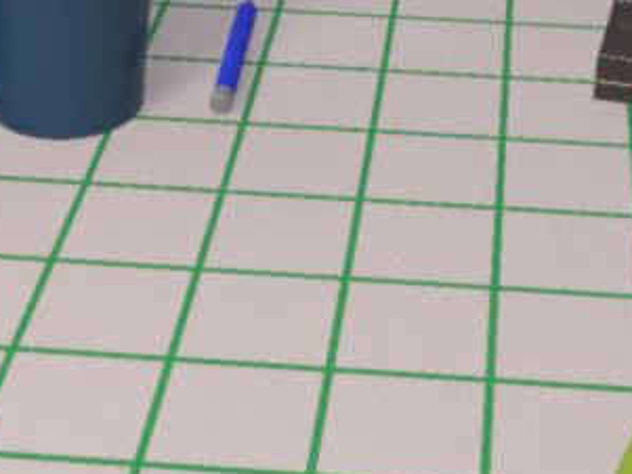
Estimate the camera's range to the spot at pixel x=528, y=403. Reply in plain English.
The camera is 517 mm from the spot at pixel x=528, y=403.
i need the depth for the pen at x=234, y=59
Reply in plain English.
Looks like 693 mm.
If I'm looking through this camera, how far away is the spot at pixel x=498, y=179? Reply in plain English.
About 630 mm.
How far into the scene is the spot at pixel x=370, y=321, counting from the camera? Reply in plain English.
Close to 554 mm.
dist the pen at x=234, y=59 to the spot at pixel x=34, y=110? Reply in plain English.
It comes to 91 mm.
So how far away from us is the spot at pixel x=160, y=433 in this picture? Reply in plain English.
I'd say 506 mm.
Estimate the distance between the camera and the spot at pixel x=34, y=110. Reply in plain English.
Approximately 647 mm.
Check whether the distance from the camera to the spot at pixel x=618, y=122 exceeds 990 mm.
No.
